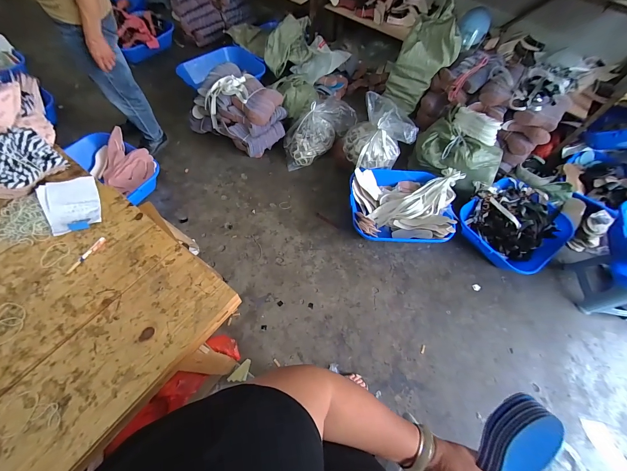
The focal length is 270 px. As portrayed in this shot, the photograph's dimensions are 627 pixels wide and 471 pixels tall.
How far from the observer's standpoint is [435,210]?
1.57 m

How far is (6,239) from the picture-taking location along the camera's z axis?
784 millimetres

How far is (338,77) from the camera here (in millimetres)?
2133

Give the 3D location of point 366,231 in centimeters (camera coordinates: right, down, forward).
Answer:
(30.0, -1.9, 149.4)

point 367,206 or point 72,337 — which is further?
point 367,206

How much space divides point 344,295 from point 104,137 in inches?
73.61

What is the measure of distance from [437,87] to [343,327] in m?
1.54

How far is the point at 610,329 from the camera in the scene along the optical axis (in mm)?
1477

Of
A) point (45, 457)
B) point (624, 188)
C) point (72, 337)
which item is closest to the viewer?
point (45, 457)

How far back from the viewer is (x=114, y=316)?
0.71 meters

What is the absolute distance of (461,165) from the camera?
1.59 metres

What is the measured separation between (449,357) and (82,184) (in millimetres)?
1760

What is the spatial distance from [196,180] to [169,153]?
0.43m

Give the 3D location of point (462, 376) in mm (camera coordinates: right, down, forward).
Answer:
(761, 720, 1362)

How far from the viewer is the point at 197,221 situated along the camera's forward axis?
1668mm

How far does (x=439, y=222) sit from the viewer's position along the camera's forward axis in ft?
4.90

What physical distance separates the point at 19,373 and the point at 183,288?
39.3 cm

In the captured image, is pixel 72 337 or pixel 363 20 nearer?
pixel 72 337

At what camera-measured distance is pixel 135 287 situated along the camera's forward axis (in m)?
0.75

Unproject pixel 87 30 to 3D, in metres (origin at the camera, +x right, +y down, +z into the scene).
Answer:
(-0.978, -0.883, 1.156)

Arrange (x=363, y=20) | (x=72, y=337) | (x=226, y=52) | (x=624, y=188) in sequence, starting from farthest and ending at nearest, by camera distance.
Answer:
(x=226, y=52)
(x=363, y=20)
(x=624, y=188)
(x=72, y=337)

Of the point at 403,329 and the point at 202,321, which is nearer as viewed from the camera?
the point at 202,321

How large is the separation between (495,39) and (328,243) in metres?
1.73
